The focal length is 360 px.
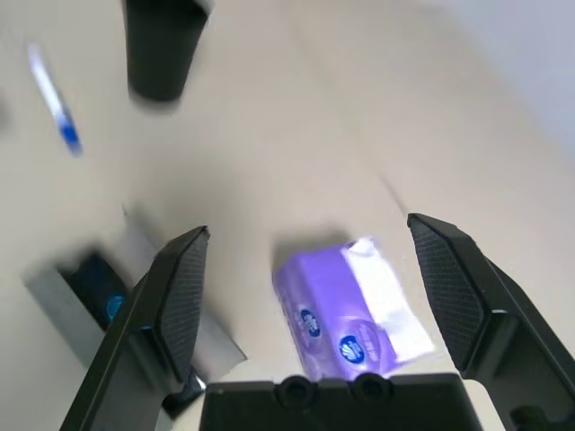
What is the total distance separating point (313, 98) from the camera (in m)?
0.51

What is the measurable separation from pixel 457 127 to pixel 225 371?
0.57 m

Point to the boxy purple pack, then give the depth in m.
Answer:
(346,314), 0.291 m

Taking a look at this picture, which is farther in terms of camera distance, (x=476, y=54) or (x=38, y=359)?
(x=476, y=54)

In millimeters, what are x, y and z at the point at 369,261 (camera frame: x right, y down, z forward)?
(79, 42, 322)

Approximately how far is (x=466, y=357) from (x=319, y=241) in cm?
31.3

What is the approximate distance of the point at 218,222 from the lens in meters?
0.36

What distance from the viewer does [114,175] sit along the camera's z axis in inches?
13.50

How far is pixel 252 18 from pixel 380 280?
0.45m

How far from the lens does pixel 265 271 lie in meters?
0.36

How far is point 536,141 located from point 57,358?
89.2 centimetres

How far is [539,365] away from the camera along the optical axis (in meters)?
0.07

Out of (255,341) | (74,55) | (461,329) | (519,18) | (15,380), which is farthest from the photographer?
(519,18)

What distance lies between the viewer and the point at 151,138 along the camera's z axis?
1.243 feet

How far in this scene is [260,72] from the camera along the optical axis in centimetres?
49.3

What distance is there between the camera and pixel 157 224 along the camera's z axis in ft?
1.10

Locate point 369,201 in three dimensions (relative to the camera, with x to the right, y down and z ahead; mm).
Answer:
(112, -18, 459)

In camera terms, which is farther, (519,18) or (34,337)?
(519,18)
